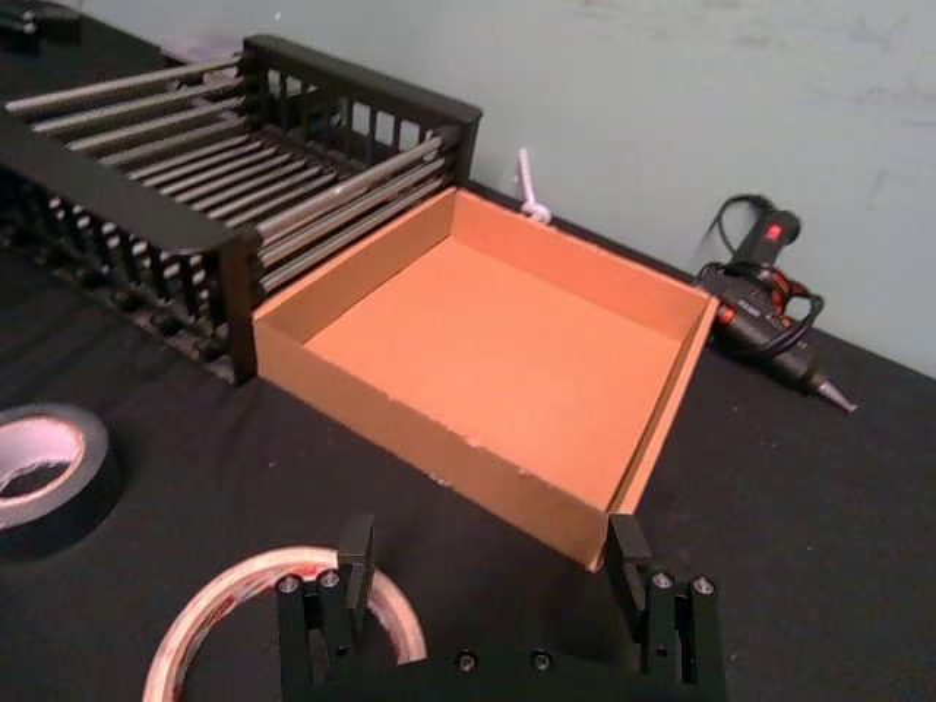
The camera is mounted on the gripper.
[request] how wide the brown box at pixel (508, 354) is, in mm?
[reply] 202
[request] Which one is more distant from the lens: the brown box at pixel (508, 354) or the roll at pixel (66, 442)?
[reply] brown box
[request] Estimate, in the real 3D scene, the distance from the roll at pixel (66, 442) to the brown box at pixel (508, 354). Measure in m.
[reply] 0.225
